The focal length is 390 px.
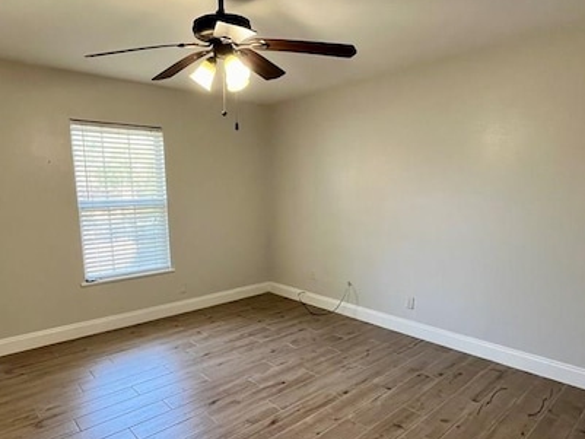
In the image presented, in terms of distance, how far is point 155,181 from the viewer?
13.6 feet

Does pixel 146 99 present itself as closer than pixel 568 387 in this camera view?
No

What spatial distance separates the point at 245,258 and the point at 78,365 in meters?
2.44

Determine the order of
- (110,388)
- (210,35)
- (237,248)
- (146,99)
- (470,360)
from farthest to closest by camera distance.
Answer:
(237,248) > (146,99) > (470,360) > (110,388) > (210,35)

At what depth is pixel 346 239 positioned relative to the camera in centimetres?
435

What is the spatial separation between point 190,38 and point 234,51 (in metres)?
0.93

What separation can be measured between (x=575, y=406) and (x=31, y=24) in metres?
4.31

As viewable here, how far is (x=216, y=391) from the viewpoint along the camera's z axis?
8.67 feet

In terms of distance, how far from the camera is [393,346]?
353 centimetres

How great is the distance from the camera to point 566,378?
2.93 metres

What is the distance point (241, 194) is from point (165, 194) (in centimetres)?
102

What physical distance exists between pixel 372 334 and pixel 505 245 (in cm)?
140

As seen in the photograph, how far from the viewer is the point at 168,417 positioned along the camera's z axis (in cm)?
230

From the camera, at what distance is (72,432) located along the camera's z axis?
211 centimetres

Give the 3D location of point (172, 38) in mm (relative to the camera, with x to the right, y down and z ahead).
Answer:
(-864, -1255, 2820)

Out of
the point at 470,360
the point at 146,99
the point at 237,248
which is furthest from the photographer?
the point at 237,248

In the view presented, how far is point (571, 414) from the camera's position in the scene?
8.26 ft

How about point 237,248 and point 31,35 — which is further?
point 237,248

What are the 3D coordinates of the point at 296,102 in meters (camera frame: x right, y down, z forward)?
(0.01, -1.34, 4.78)

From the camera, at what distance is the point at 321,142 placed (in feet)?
14.9

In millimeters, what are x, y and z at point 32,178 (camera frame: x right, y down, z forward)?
(-2314, -351, 3291)

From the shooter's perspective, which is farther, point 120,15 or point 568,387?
point 568,387

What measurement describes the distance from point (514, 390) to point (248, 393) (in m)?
1.89
